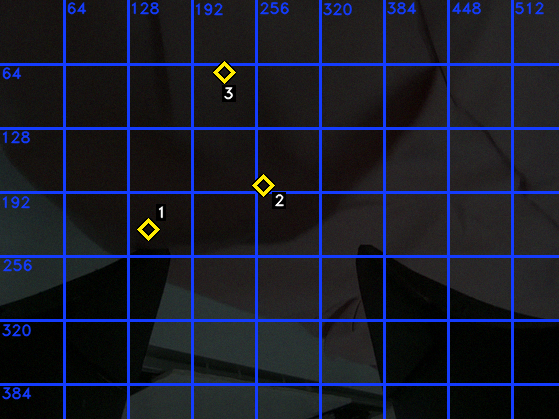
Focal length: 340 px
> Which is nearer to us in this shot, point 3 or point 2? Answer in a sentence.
Checking point 3 against point 2, the one with less depth is point 3.
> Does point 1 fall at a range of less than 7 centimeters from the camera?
no
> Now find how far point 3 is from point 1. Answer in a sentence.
The straight-line distance between point 1 and point 3 is 6.9 centimeters.
